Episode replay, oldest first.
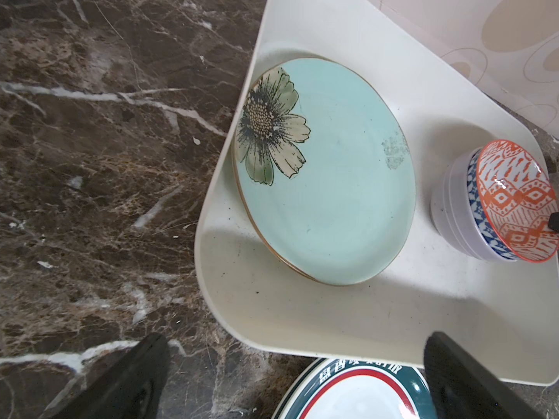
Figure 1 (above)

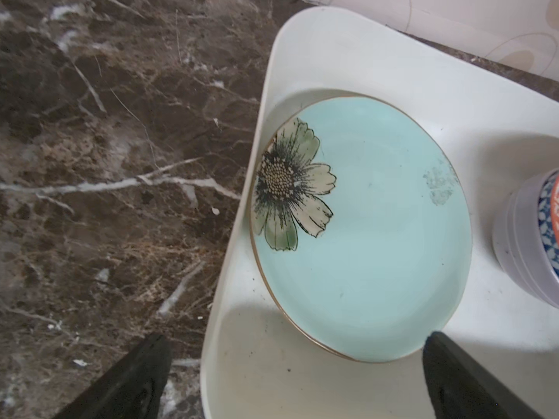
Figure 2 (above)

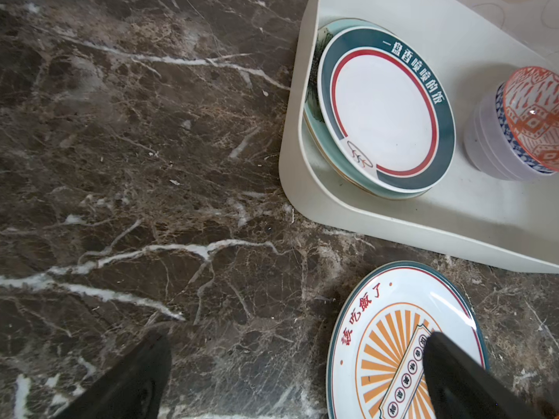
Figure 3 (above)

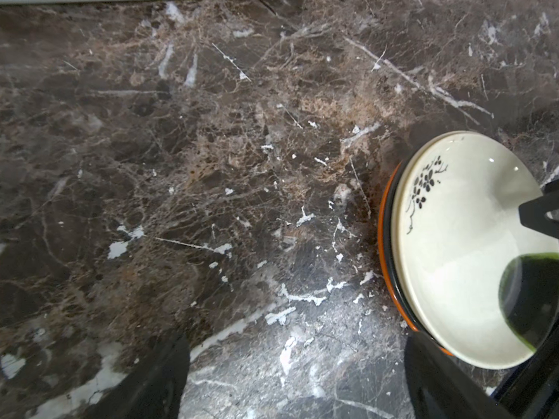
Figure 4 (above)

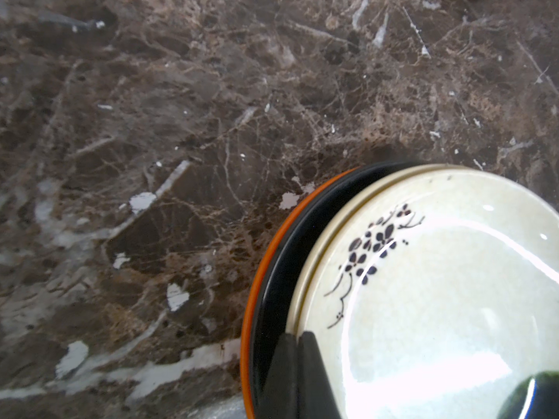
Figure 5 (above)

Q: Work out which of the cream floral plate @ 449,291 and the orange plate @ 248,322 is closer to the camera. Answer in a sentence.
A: Of the cream floral plate @ 449,291 and the orange plate @ 248,322, the shallower in depth is the orange plate.
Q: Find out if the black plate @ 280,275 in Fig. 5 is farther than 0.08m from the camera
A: Yes
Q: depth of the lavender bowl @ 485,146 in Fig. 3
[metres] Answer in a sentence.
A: The depth of the lavender bowl @ 485,146 in Fig. 3 is 0.283m.
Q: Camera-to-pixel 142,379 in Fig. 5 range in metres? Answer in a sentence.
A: The range from the camera to pixel 142,379 in Fig. 5 is 0.109m.
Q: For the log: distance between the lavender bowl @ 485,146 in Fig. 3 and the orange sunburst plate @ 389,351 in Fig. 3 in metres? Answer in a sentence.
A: The lavender bowl @ 485,146 in Fig. 3 and the orange sunburst plate @ 389,351 in Fig. 3 are 0.237m apart.
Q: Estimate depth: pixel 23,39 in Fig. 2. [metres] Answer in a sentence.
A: The distance from the camera to pixel 23,39 in Fig. 2 comes out to 0.205m.
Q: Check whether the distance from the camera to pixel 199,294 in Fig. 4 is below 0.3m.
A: Yes
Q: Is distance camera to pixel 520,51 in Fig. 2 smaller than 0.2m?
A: No
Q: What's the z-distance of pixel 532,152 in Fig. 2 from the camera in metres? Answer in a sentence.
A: Pixel 532,152 in Fig. 2 appears at a camera distance of 0.259m.
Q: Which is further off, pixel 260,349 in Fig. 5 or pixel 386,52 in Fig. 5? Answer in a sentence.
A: Given pixel 260,349 in Fig. 5 and pixel 386,52 in Fig. 5, the farther one from the lens is pixel 386,52 in Fig. 5.
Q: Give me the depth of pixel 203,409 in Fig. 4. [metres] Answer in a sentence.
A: Measured from the camera, pixel 203,409 in Fig. 4 is 0.150m away.
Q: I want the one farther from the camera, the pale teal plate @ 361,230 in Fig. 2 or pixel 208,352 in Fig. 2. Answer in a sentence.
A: Ranking the pale teal plate @ 361,230 in Fig. 2 and pixel 208,352 in Fig. 2 by depth, the farther comes out as the pale teal plate @ 361,230 in Fig. 2.
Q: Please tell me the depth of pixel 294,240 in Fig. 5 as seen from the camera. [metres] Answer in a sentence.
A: The distance from the camera to pixel 294,240 in Fig. 5 comes out to 0.105m.
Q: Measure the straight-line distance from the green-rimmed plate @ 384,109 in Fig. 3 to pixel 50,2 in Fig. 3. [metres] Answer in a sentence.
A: Measured in 3D, the distance from the green-rimmed plate @ 384,109 in Fig. 3 to pixel 50,2 in Fig. 3 is 0.317m.
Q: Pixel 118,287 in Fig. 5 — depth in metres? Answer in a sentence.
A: Pixel 118,287 in Fig. 5 is at a depth of 0.108m.
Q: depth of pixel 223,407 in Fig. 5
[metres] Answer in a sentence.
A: Seen from the camera, pixel 223,407 in Fig. 5 lies at a depth of 0.117m.
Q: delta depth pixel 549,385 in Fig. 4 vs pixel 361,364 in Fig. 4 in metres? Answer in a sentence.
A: Subtracting the depth of pixel 361,364 in Fig. 4 from that of pixel 549,385 in Fig. 4 gives 0.040m.
